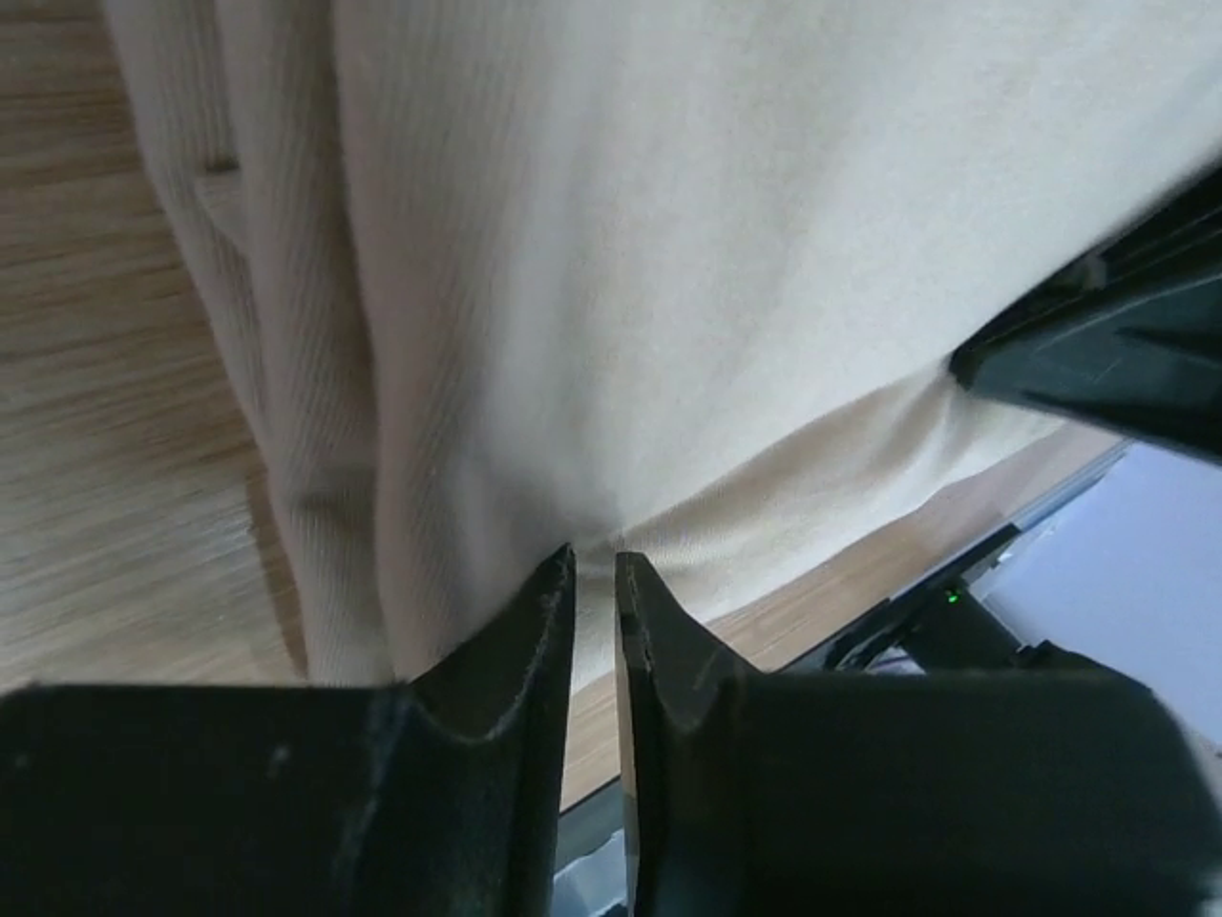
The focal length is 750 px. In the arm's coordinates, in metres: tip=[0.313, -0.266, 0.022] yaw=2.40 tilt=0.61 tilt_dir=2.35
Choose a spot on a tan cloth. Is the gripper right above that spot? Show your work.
Tan cloth: at (596, 276)
Spot straight below the gripper: (579, 534)
Error right in the picture ≈ 0.004 m
Error up in the picture ≈ 0.064 m
Picture right, in the arm's axes = (cos(yaw), sin(yaw)) = (cos(2.40), sin(2.40)) = (-0.737, 0.675)
Picture up, in the arm's axes = (-sin(yaw), cos(yaw)) = (-0.675, -0.737)
Move = error right · picture right + error up · picture up = 0.004 · (-0.737, 0.675) + 0.064 · (-0.675, -0.737) = (-0.046, -0.044) m
Goal = tip + move = (0.313, -0.266) + (-0.046, -0.044) = (0.267, -0.310) m
Distance to move = √((-0.046)² + (-0.044)²) = 0.064 m
Lined up (within 0.02 m)? 0.064 ≥ 0.02, so no
